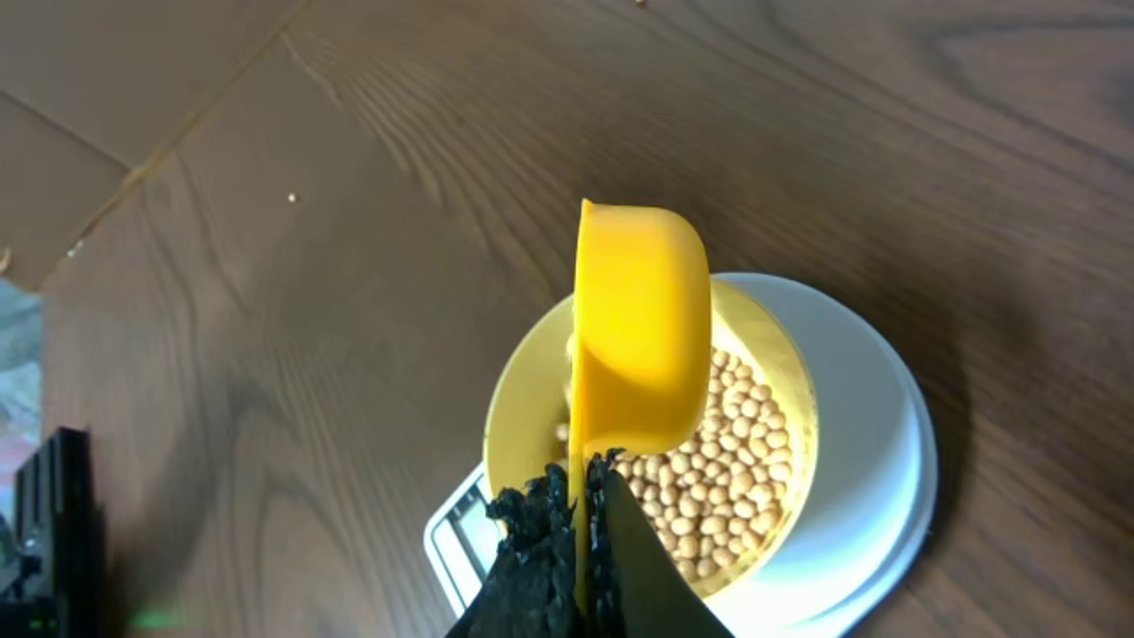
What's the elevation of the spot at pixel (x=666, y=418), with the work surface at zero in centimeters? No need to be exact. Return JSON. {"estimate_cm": 14}
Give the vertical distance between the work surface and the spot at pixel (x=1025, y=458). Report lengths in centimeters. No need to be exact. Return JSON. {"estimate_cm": 0}
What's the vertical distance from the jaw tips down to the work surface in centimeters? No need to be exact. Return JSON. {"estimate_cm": 17}
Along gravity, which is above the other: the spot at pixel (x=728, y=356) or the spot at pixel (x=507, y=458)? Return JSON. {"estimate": "spot at pixel (x=507, y=458)"}
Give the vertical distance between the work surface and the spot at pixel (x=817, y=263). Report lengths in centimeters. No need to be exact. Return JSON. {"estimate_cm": 0}
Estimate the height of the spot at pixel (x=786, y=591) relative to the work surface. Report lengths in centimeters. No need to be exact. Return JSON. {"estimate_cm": 4}
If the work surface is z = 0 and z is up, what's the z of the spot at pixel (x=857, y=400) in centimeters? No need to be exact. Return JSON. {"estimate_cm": 4}
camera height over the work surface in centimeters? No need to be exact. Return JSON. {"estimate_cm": 26}
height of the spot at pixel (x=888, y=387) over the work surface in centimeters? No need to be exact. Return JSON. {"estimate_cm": 4}
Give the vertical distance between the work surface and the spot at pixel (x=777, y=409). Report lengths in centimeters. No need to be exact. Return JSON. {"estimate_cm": 5}
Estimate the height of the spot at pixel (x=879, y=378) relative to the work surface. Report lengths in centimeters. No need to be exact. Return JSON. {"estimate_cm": 4}
